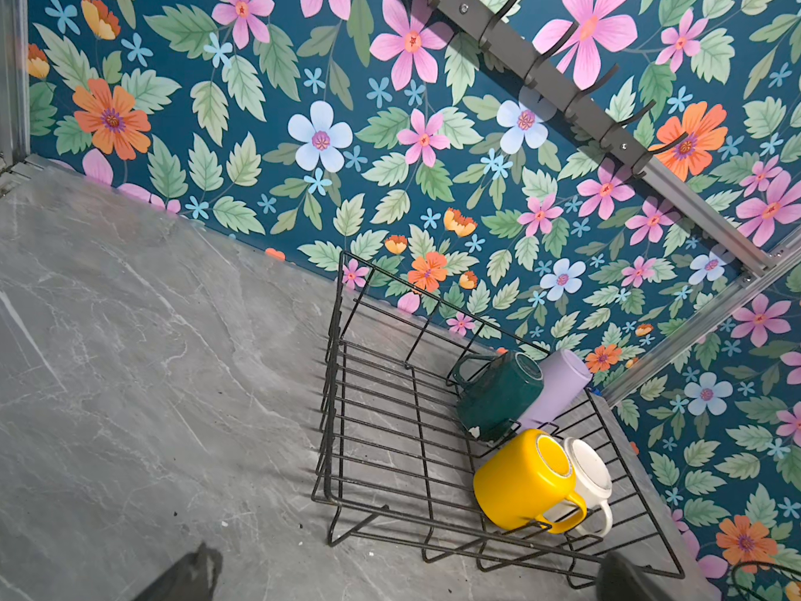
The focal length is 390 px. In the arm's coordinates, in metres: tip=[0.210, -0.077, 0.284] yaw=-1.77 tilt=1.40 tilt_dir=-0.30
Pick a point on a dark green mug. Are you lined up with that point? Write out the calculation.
Dark green mug: at (500, 392)
Going straight down, the gripper lands: below the picture
Gap right in the picture ≈ 0.244 m
Gap up in the picture ≈ 0.333 m
Picture right, in the arm's axes = (cos(yaw), sin(yaw)) = (cos(-1.77), sin(-1.77)) = (-0.198, -0.980)
Picture up, in the arm's axes = (-sin(yaw), cos(yaw)) = (0.980, -0.198)
Move = gap right × picture right + gap up × picture up = 0.244 × (-0.198, -0.980) + 0.333 × (0.980, -0.198) = (0.278, -0.305) m
Target = tip + move = (0.210, -0.077) + (0.278, -0.305) = (0.488, -0.382) m
Distance to move = √(0.278² + (-0.305)²) = 0.413 m
Lined up (within 0.02 m)? 0.413 ≥ 0.02, so no
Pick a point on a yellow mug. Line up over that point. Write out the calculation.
Yellow mug: at (528, 477)
Going straight down, the gripper lands: below the picture
Gap right in the picture ≈ 0.253 m
Gap up in the picture ≈ 0.213 m
Picture right, in the arm's axes = (cos(yaw), sin(yaw)) = (cos(-1.77), sin(-1.77)) = (-0.198, -0.980)
Picture up, in the arm's axes = (-sin(yaw), cos(yaw)) = (0.980, -0.198)
Move = gap right × picture right + gap up × picture up = 0.253 × (-0.198, -0.980) + 0.213 × (0.980, -0.198) = (0.159, -0.290) m
Target = tip + move = (0.210, -0.077) + (0.159, -0.290) = (0.369, -0.367) m
Distance to move = √(0.159² + (-0.290)²) = 0.331 m
Lined up before moving (within 0.02 m)? 0.331 ≥ 0.02, so no
